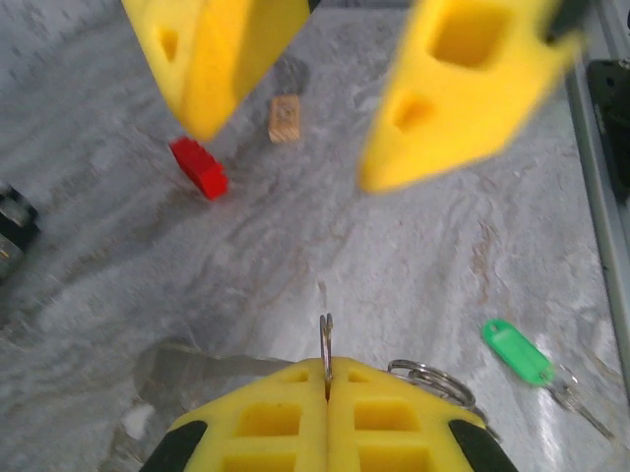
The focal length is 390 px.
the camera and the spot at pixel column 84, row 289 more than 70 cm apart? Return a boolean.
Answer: false
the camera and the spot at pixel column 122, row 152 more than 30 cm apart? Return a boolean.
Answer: true
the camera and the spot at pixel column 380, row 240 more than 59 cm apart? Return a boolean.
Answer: false
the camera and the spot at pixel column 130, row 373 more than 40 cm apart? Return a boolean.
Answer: false
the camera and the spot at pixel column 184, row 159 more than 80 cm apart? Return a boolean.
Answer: false
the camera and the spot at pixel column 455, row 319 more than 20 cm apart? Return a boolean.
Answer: true
